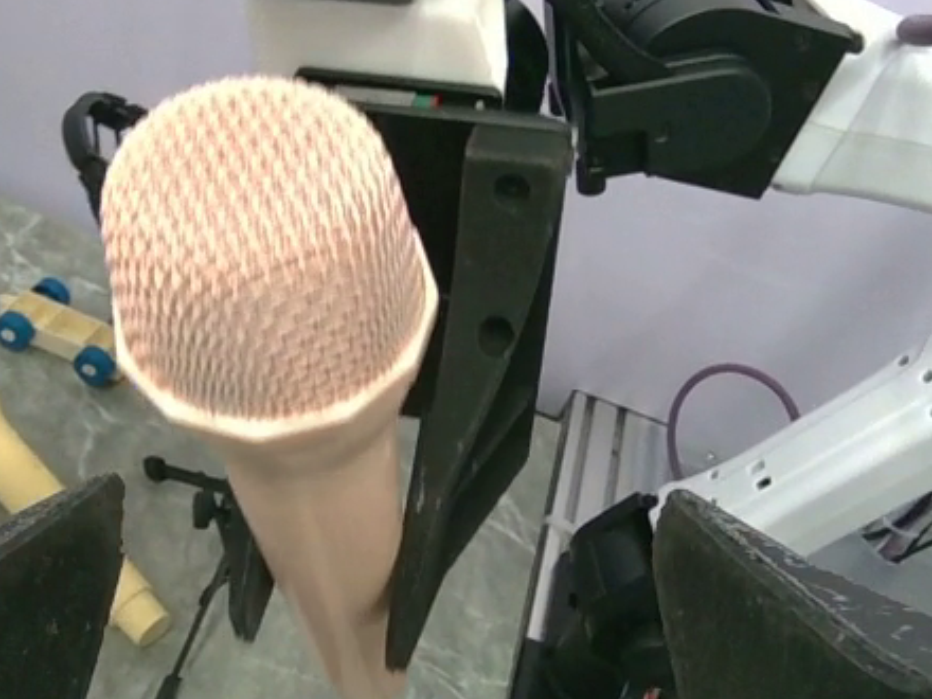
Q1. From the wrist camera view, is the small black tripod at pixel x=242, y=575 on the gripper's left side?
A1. Yes.

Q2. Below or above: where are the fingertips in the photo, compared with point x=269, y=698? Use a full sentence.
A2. In the photo, the fingertips are above point x=269, y=698.

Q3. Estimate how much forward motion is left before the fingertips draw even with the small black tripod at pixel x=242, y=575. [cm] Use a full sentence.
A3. The gripper's remaining advance to be level with the small black tripod at pixel x=242, y=575 is 2.1 cm.

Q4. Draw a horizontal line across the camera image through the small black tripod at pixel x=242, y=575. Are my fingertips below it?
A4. No.

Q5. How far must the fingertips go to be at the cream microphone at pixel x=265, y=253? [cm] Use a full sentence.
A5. Right now, the cream microphone at pixel x=265, y=253 is 5.2 cm from the gripper tips.

